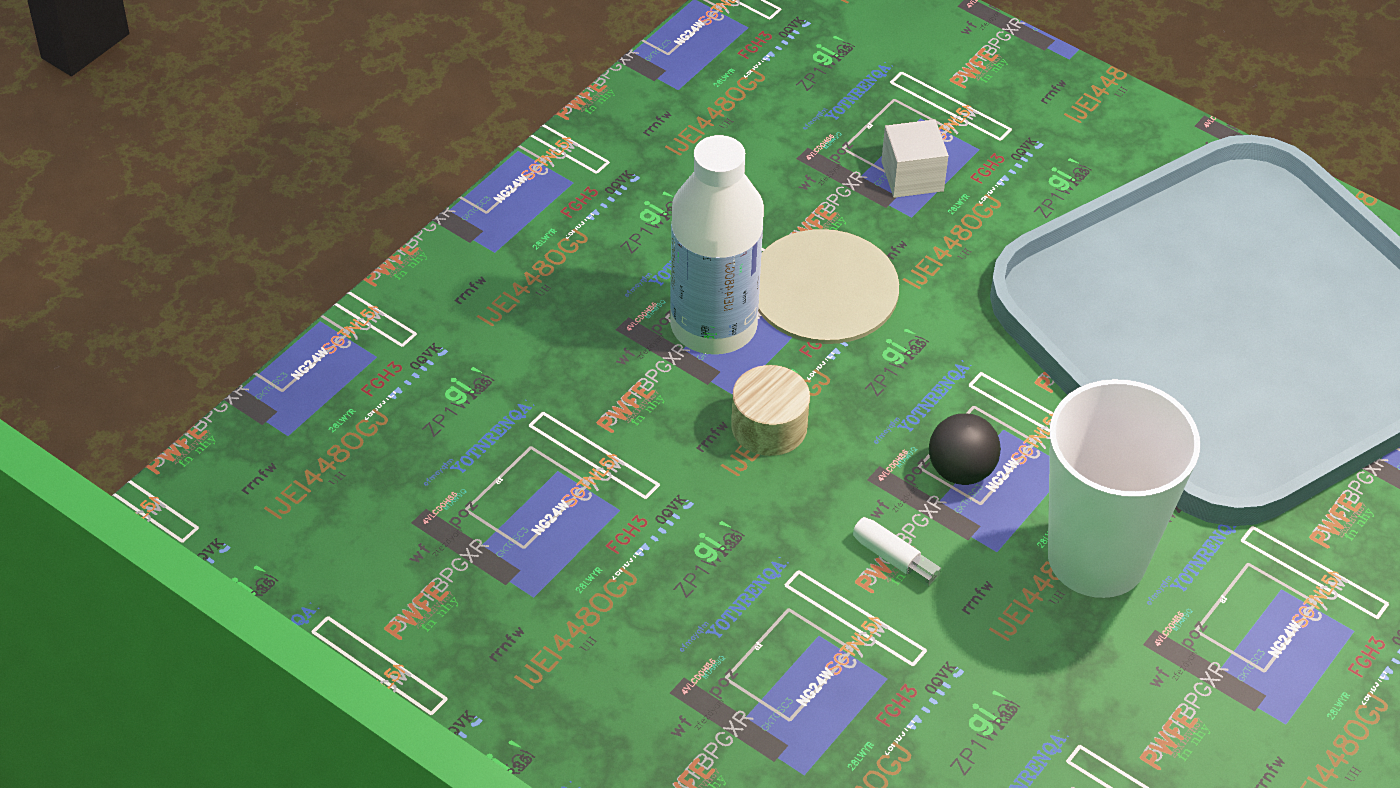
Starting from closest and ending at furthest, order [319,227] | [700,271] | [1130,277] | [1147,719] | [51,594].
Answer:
[51,594] < [1147,719] < [700,271] < [1130,277] < [319,227]

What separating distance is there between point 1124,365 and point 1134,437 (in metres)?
0.14

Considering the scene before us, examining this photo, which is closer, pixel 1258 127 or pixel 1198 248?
pixel 1198 248

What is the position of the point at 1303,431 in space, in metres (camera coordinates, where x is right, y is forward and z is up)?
(0.369, 1.587, -0.023)

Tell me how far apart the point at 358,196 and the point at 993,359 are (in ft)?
4.55

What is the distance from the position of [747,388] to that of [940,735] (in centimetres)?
25.0

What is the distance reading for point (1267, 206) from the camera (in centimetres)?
170.9

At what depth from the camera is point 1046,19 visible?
3084mm

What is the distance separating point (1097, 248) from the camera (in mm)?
1682

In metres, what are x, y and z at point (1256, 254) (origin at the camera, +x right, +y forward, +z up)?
(0.360, 1.681, 0.090)

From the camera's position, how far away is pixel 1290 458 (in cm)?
157.3

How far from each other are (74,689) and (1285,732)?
0.66 meters

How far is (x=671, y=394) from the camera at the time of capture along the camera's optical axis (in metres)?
1.60

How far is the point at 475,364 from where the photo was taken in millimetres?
1613

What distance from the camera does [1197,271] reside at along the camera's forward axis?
1.67 m

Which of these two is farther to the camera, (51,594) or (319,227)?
(319,227)

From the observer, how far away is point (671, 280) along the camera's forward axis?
160.2 centimetres
